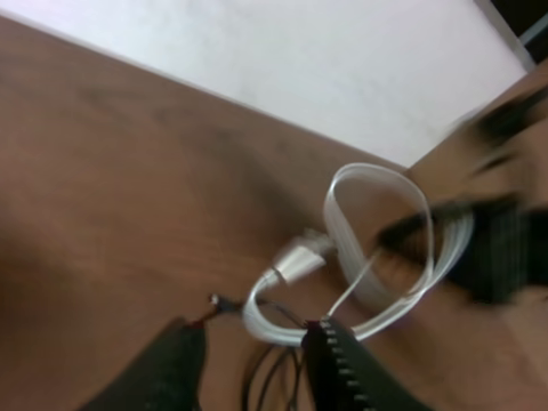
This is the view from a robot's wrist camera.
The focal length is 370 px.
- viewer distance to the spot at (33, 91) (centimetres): 38.9
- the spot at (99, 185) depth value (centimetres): 37.5
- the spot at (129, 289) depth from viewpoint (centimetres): 33.0
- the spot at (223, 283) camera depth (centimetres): 40.5
